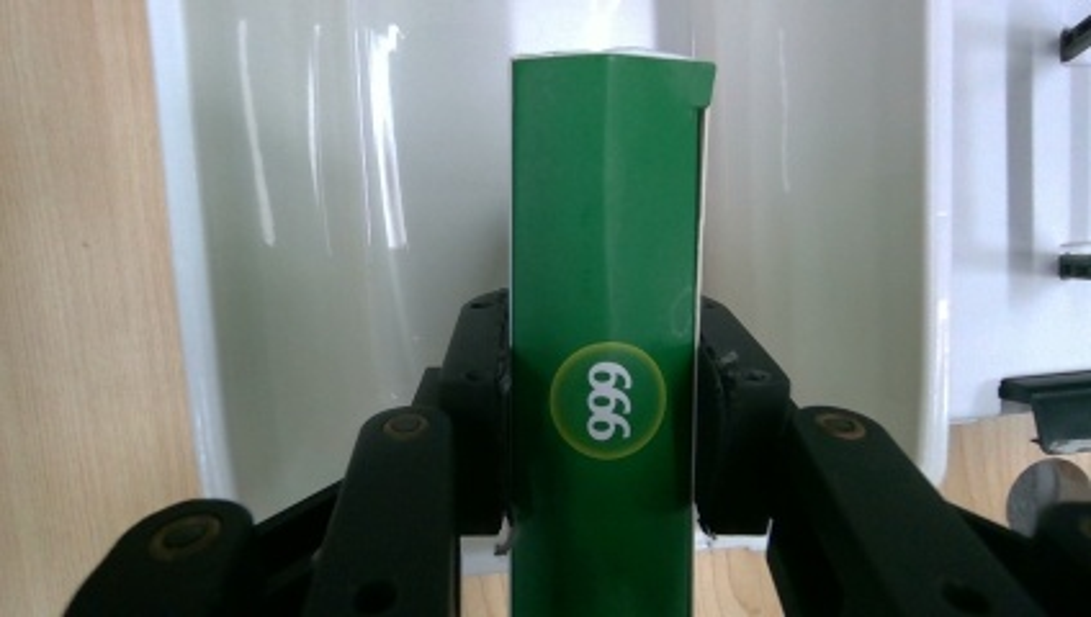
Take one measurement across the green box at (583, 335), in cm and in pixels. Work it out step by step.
Actual size ≈ 2.8 cm
Endpoints: (513, 335), (696, 335)
Size in the image = 696 - 513 = 183 px
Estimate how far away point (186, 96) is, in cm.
11.9
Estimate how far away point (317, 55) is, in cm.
23.3
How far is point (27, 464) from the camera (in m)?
0.240
